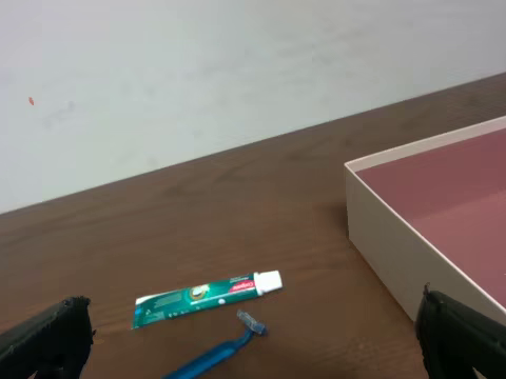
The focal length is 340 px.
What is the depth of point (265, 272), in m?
0.346
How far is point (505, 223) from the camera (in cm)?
33.1
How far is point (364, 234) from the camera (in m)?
0.315
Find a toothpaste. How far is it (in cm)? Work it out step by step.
Pixel: (166, 305)
Opposite edges: (135, 313), (280, 276)
Apparent size = sqrt((280 - 135)**2 + (313 - 276)**2) = 150 px
True size ~ 14.3 cm
Depth = focal length * true size / apparent size = 340 * 14.3 / 150 = 32.4 cm
